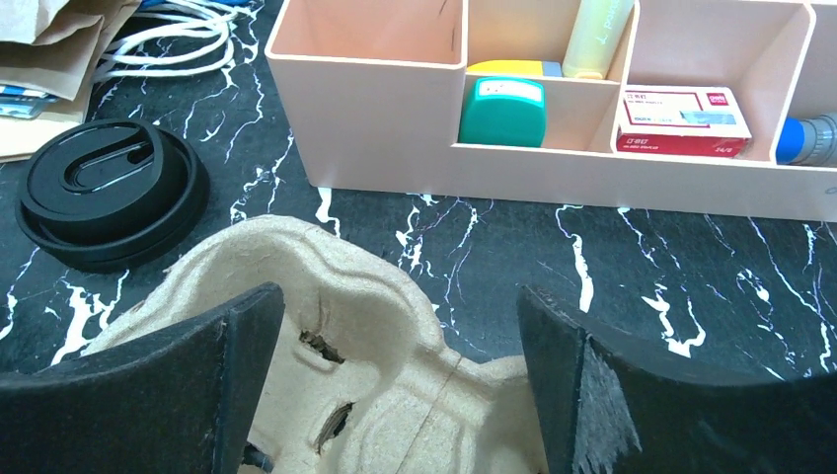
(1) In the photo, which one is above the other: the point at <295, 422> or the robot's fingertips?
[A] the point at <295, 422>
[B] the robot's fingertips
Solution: B
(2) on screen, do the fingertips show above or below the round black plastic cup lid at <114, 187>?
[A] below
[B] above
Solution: A
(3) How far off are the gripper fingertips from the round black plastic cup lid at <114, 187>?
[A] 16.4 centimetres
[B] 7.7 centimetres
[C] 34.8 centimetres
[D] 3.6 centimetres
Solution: A
